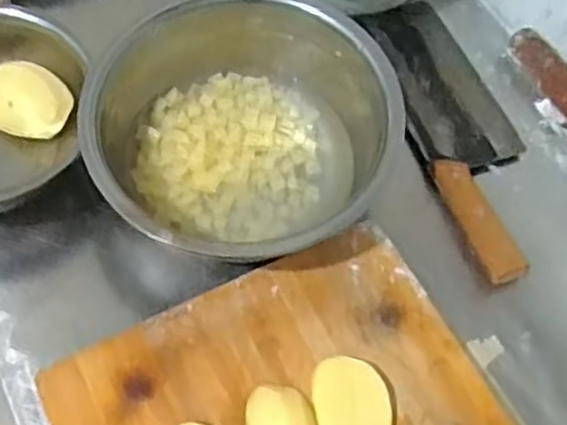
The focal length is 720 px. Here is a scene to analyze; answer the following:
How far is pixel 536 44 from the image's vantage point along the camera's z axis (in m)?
0.72

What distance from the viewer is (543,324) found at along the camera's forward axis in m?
0.62

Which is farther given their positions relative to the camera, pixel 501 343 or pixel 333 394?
pixel 501 343

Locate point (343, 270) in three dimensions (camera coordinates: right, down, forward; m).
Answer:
(0.050, 0.048, 0.610)

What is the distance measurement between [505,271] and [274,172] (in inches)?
8.61

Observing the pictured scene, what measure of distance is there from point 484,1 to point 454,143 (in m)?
0.19

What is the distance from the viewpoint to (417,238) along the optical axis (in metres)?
0.66

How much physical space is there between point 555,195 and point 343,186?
0.634ft

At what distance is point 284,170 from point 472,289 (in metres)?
0.20

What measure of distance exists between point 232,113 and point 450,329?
279mm

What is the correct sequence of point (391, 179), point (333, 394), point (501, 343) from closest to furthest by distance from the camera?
point (333, 394), point (501, 343), point (391, 179)

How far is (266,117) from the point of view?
685mm

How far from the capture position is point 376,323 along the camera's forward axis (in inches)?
23.29

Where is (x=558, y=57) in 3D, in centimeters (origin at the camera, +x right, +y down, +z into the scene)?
(26.7, -15.1, 71.4)

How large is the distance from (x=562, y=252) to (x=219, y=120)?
332 millimetres

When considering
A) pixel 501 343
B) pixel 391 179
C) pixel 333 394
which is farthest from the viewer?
pixel 391 179

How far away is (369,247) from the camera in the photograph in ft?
2.04

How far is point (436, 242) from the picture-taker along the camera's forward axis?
0.66 meters

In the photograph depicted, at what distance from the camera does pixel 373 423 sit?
545mm

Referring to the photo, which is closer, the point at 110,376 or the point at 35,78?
the point at 110,376

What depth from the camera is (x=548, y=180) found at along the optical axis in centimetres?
68.3

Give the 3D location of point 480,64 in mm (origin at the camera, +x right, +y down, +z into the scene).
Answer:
(201, -151, 746)

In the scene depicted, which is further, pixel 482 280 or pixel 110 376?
pixel 482 280
